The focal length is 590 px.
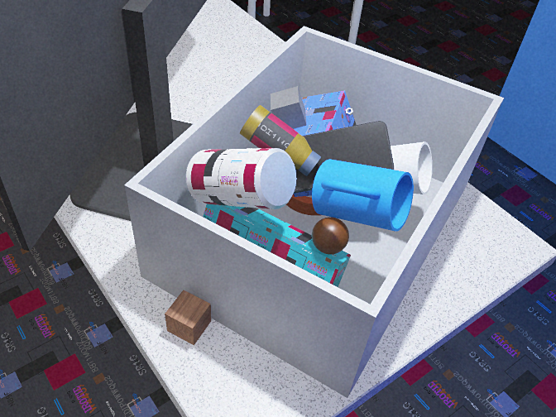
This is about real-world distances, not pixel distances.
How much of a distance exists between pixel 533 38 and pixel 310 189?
1.387 m

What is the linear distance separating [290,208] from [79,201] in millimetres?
301

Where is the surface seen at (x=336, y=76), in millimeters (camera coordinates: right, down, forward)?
(87, -198, 896)

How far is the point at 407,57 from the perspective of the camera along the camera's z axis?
2.436 m

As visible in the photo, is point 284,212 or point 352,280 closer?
point 352,280

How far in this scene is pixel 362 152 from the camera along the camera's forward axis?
0.743 metres

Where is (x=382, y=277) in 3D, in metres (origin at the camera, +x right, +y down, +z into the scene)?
(0.137, 0.091, 0.788)

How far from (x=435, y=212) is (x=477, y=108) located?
0.775 feet

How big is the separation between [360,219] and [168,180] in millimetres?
229

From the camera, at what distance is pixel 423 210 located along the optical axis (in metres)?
0.874

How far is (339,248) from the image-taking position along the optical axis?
2.205ft

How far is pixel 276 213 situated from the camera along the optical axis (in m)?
0.852

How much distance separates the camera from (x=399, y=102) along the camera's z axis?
86.6cm

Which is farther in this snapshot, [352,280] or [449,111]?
[449,111]

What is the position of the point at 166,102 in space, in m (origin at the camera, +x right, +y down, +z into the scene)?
(-0.155, -0.148, 0.820)

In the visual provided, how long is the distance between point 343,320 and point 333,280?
0.352 feet

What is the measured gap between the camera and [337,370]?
64.7 cm

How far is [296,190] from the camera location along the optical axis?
75.0 cm

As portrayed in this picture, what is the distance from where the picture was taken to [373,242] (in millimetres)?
828

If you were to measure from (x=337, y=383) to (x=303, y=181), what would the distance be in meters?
0.246
